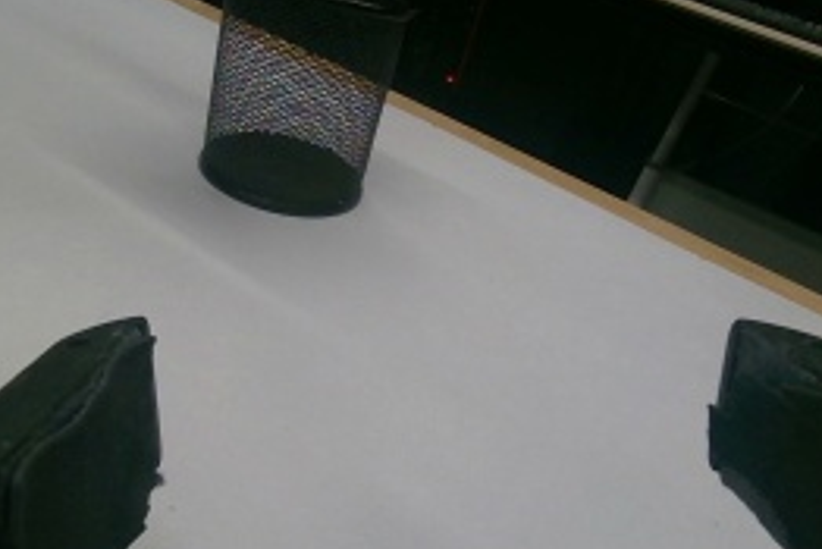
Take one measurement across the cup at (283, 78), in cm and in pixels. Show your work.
True span: about 7.6 cm
Edges: (216, 59), (382, 108)
Span in pixels = sqrt((382 - 216)^2 + (108 - 59)^2) = 173 px
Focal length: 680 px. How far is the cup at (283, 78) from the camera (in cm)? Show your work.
Distance from the camera = focal length * true span / span in pixels = 680 * 7.6 / 173 = 29.9 cm
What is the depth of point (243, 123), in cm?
30.3
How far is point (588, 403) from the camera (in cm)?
25.7
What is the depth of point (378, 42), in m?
0.285
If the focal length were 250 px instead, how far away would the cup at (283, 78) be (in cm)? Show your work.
Distance from the camera = focal length * true span / span in pixels = 250 * 7.6 / 173 = 11.0 cm
